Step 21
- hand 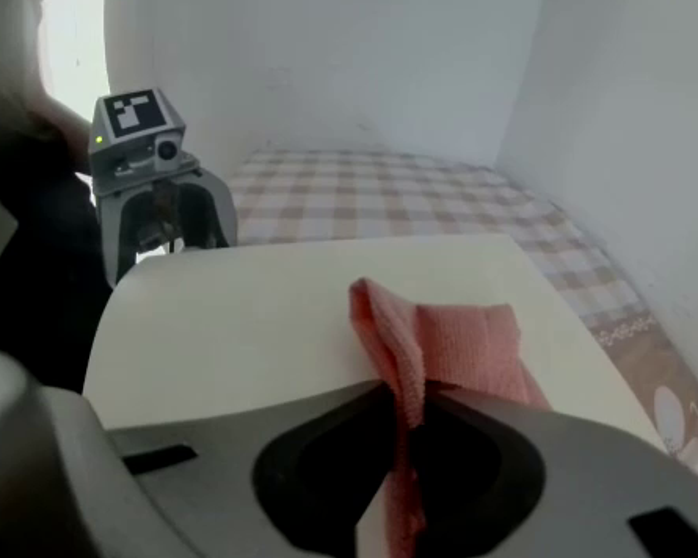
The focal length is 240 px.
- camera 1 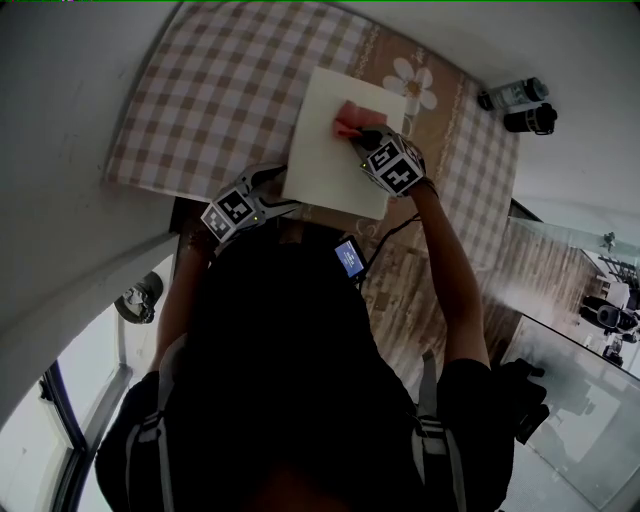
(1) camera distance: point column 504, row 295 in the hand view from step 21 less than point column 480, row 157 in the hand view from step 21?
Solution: yes
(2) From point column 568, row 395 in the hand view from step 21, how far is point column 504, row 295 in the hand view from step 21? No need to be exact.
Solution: 8 centimeters
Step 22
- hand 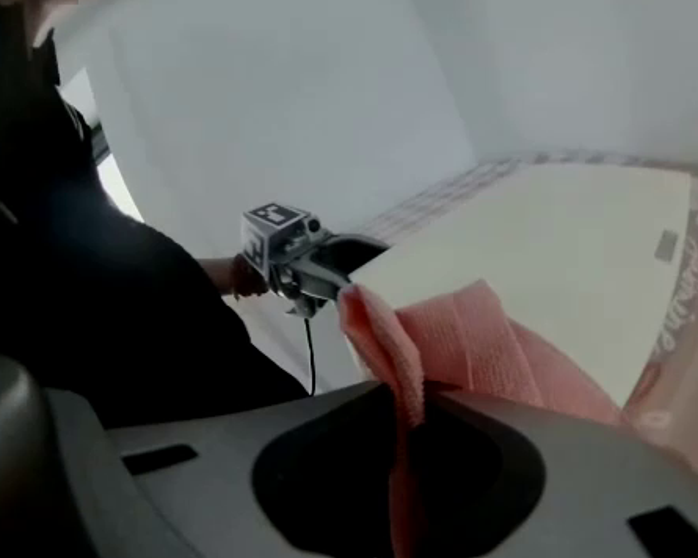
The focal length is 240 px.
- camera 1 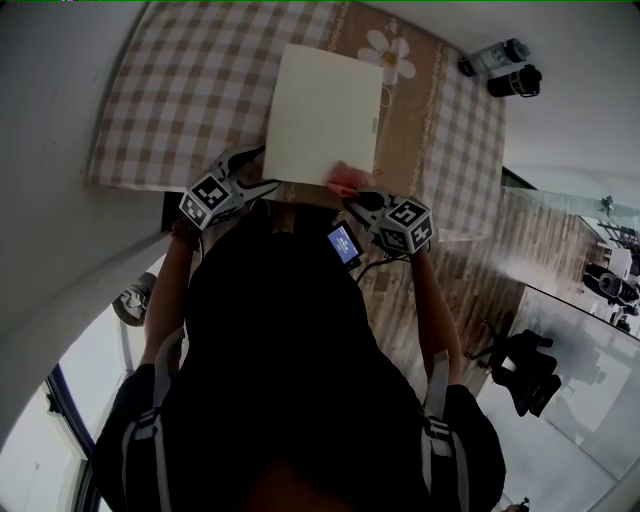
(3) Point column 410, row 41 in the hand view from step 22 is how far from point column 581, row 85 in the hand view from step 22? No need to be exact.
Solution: 57 centimeters
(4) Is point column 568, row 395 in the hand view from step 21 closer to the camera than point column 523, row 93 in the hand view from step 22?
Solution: yes
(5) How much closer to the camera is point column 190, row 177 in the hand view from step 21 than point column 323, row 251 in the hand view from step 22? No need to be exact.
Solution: 11 centimeters
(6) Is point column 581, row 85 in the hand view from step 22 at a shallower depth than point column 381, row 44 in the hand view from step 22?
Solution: yes
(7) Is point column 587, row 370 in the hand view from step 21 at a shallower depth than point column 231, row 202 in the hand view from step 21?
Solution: yes
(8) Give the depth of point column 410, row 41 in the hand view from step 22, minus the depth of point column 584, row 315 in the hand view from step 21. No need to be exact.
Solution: 36 centimeters
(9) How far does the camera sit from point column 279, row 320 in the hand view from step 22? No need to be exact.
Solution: 76 centimeters
